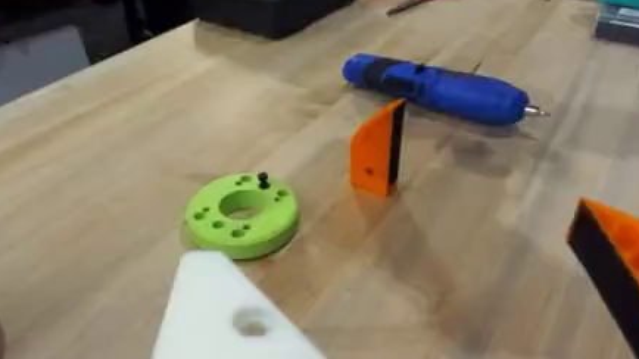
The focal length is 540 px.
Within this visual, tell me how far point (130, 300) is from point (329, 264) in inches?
5.65

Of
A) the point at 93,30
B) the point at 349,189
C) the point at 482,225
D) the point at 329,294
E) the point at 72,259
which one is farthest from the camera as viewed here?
the point at 93,30

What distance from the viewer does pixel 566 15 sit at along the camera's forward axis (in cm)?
81.6

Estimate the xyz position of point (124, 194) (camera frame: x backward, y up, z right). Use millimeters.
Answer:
(-471, -14, -171)

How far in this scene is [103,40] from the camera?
3.02 metres

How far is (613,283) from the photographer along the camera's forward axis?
0.560 ft

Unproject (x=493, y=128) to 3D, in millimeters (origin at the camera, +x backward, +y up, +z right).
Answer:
(-555, 52, 181)

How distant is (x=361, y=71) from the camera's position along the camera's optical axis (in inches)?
23.89

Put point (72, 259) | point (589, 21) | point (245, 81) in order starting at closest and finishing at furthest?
point (72, 259) → point (245, 81) → point (589, 21)

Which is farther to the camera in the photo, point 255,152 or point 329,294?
point 255,152

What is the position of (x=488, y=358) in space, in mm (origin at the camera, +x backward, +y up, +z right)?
(-333, -112, 106)

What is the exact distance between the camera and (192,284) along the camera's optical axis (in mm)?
141

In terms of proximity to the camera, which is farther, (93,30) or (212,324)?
(93,30)

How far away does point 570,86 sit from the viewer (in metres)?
0.63

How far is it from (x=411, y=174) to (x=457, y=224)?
7.6 cm

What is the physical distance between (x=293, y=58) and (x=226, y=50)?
0.09 meters

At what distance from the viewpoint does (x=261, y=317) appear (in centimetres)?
13.6

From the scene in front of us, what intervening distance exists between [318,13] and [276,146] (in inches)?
13.47

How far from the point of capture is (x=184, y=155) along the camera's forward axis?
519 mm

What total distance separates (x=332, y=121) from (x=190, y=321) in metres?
0.45

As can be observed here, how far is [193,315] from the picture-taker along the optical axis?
132 millimetres

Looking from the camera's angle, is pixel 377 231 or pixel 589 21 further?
pixel 589 21

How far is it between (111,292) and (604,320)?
34.1 cm
